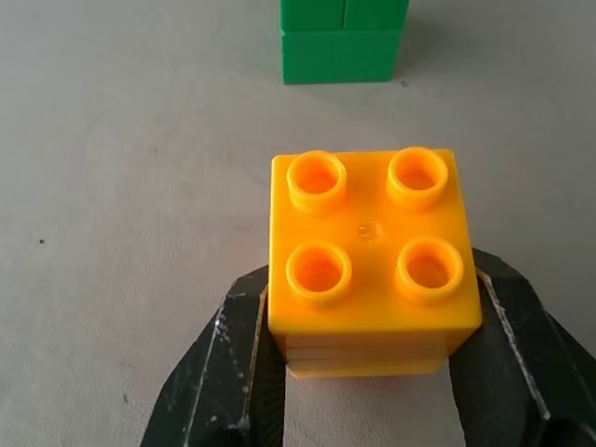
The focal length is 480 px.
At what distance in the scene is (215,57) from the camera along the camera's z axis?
5.80 inches

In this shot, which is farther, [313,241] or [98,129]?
[98,129]

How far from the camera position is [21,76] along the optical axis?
0.147 m

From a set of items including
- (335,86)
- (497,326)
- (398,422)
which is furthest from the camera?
(335,86)

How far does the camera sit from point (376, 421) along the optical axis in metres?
0.098

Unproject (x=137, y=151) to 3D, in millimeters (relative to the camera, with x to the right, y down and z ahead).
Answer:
(-44, -20, 134)

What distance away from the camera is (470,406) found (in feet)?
0.258

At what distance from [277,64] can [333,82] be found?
18mm

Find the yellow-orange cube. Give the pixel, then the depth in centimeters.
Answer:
(368, 257), 7.5 centimeters

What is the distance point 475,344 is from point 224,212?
7.3cm

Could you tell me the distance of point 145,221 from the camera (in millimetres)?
125

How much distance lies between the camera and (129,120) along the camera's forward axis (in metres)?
0.138

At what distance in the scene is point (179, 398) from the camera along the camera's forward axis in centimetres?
6.3

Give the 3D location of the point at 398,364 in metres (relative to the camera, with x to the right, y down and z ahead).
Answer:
(0.017, 0.024, 0.081)

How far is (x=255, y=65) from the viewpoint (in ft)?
0.478

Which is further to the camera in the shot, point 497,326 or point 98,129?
point 98,129

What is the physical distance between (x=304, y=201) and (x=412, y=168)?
0.064 feet

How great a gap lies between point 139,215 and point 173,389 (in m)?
0.070
